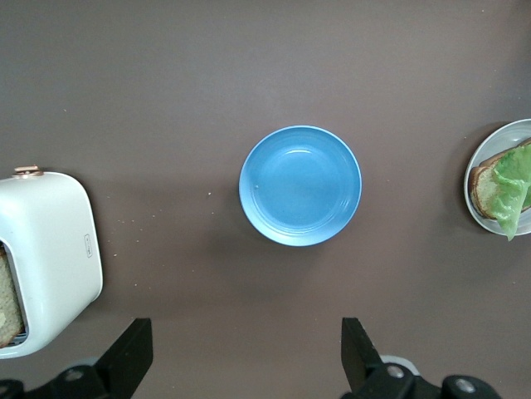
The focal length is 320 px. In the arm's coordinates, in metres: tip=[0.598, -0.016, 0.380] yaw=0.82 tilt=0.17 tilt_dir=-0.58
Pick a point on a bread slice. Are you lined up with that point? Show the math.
Bread slice: at (9, 304)
Spot straight below the gripper: (254, 183)
Offset right in the image ≈ -0.300 m
Offset up in the image ≈ -0.109 m
Image right, in the arm's axes = (cos(yaw), sin(yaw)) = (cos(0.82), sin(0.82)) = (0.682, 0.731)
Image up, in the arm's axes = (-sin(yaw), cos(yaw)) = (-0.731, 0.682)
Move = offset right · image right + offset up · image up = -0.300 · (0.682, 0.731) + (-0.109) · (-0.731, 0.682) = (-0.125, -0.294) m
Target = tip + move = (0.598, -0.016) + (-0.125, -0.294) = (0.473, -0.310) m
Length of the move = √((-0.125)² + (-0.294)²) = 0.319 m
Lined up (within 0.02 m)? 0.319 ≥ 0.02, so no
